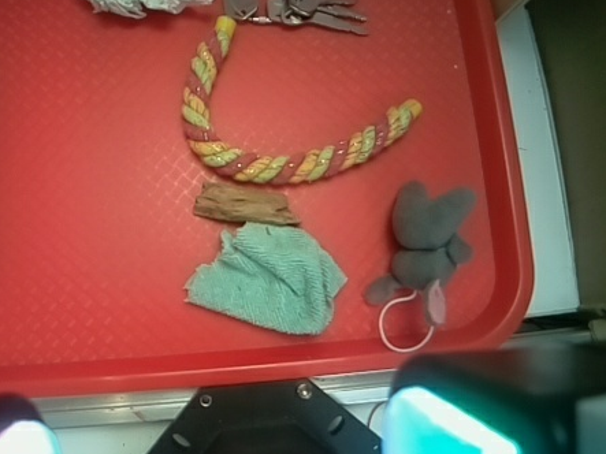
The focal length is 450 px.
Input: Is the spot at pixel (216, 423) nearer the camera than the spot at pixel (567, 297), or is it the reverse?
Output: It looks like the spot at pixel (216, 423) is nearer.
Input: Depth-wise, which is further back, the spot at pixel (85, 369) or the spot at pixel (363, 256)?
Output: I think the spot at pixel (363, 256).
Input: Quick one: the spot at pixel (424, 7) or the red tray at pixel (19, 200), which is farther out from the camera?
Output: The spot at pixel (424, 7) lies farther out.
Input: What's the distance between the spot at pixel (216, 423) and the red tray at pixel (19, 200)?
Output: ~18.7cm
Input: So how far away from us is the spot at pixel (177, 430) in this picture?
Output: Maybe 25.1cm.
Input: the depth at the spot at pixel (134, 298)?
Output: I'd say 26.9cm.
Input: Could you tell me how far apart the spot at pixel (424, 7) and the spot at pixel (177, 430) really are?
Output: About 32.7cm apart.
